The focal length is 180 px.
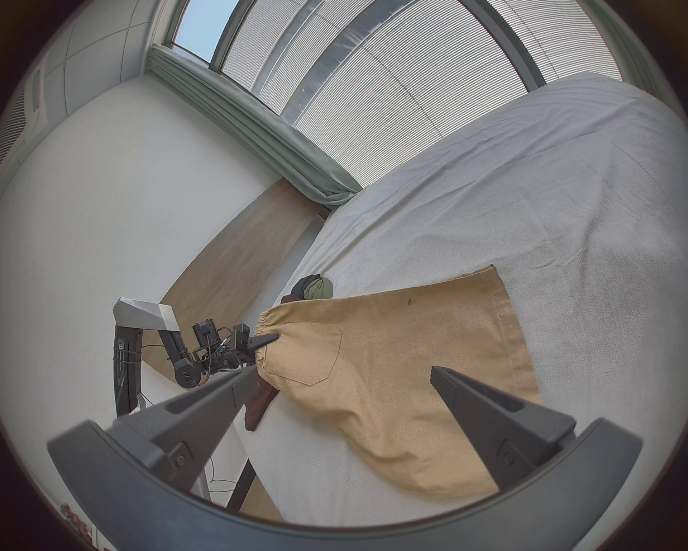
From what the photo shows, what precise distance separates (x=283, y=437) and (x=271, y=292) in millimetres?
817

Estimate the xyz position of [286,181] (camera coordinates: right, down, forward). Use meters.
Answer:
(-0.434, -0.718, 1.286)

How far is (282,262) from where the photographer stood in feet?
3.67

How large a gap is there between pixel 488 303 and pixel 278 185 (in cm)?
141.2

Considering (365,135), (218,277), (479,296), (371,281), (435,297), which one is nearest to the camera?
(479,296)

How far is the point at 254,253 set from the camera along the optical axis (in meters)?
1.01

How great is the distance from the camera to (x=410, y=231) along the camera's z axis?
45.0cm

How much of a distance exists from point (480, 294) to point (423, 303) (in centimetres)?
8.5

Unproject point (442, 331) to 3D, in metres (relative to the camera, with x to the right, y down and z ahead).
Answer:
(0.133, 0.075, 0.226)

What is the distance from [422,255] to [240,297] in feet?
2.97

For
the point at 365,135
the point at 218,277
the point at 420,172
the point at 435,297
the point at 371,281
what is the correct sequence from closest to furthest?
1. the point at 435,297
2. the point at 371,281
3. the point at 420,172
4. the point at 218,277
5. the point at 365,135

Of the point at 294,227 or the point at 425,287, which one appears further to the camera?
the point at 294,227

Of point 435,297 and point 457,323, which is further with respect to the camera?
point 435,297

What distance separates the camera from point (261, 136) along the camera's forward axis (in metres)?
1.03

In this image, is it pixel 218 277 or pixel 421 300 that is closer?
pixel 421 300

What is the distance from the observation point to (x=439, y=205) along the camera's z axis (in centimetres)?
42.1

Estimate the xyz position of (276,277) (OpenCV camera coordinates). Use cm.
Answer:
(-40.0, 1.1, 106.4)

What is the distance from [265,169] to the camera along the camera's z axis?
48.32 inches

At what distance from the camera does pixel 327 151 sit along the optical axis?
1160mm

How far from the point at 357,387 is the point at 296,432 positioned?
0.590ft

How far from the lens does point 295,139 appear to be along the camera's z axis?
3.453 feet

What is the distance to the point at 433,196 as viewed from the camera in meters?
0.46

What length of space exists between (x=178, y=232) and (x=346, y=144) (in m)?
1.16
